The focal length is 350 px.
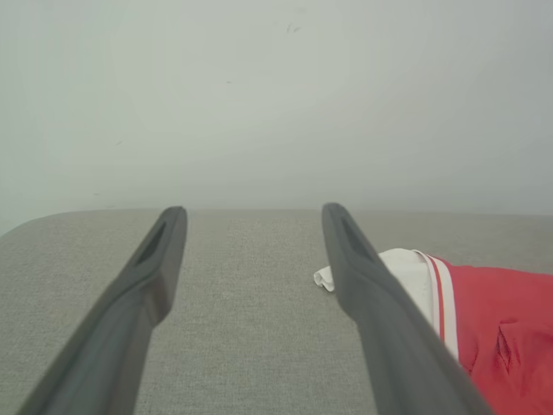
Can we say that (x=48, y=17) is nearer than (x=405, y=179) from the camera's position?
Yes

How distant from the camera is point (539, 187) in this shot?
0.725 m

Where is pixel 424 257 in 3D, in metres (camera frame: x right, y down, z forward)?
(0.145, 0.049, 0.341)

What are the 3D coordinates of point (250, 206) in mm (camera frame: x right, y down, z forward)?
(-54, -3, 698)

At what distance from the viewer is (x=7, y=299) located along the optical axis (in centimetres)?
32.4

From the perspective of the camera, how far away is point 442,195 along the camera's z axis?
71.6 cm

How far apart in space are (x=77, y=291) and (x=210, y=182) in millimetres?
370

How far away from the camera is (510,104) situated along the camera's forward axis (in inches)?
25.23

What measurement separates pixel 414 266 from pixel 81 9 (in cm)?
61.3

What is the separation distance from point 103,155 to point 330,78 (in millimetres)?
444

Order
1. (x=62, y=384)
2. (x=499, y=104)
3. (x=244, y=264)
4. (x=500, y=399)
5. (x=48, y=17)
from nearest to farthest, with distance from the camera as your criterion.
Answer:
(x=62, y=384) < (x=500, y=399) < (x=244, y=264) < (x=48, y=17) < (x=499, y=104)

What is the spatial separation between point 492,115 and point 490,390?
56.9 cm

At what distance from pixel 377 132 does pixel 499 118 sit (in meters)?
0.241

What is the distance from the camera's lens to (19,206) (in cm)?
68.1

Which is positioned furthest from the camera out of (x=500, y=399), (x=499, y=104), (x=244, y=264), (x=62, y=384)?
(x=499, y=104)

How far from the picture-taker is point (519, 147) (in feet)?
2.235

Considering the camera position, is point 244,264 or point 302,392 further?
point 244,264

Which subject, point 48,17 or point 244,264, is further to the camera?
point 48,17

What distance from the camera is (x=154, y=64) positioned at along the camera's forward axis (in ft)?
1.871

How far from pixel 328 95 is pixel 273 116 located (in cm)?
10.5

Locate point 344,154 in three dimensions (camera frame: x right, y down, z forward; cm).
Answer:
(13.0, -10.3, 66.1)

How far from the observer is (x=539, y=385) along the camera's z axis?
24.9 centimetres

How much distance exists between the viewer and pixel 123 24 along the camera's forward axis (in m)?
0.538
